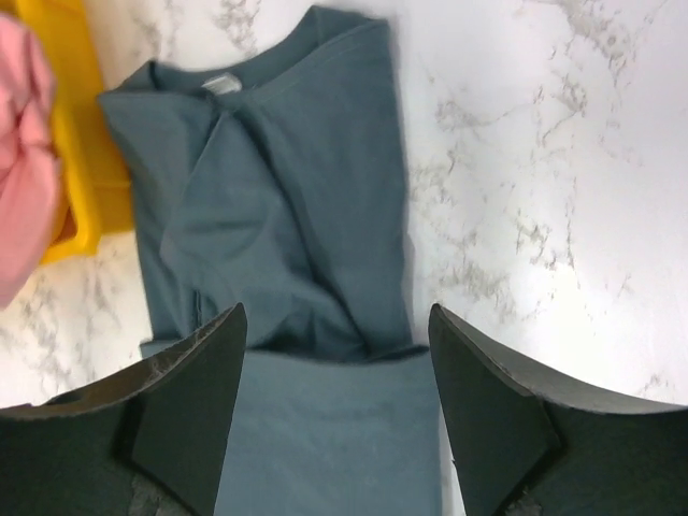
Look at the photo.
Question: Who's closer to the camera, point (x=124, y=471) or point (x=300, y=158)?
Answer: Point (x=124, y=471).

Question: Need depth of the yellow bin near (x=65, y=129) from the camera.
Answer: 0.298 m.

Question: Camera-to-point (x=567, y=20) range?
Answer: 0.229 m.

